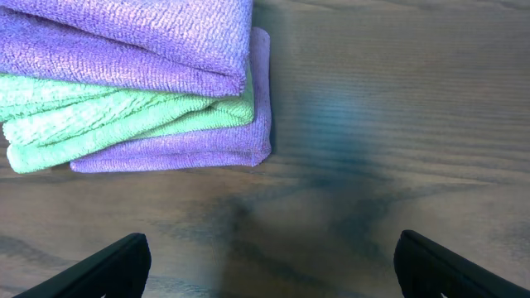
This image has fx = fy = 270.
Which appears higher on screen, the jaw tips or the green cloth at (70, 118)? The green cloth at (70, 118)
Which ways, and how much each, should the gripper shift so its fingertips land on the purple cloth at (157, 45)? Left by 48 mm, then up by 62 mm, then forward by 56 mm
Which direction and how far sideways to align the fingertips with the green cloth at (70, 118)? Left by 110 mm
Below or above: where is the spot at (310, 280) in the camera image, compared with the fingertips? Below
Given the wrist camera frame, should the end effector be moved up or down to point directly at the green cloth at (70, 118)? Up
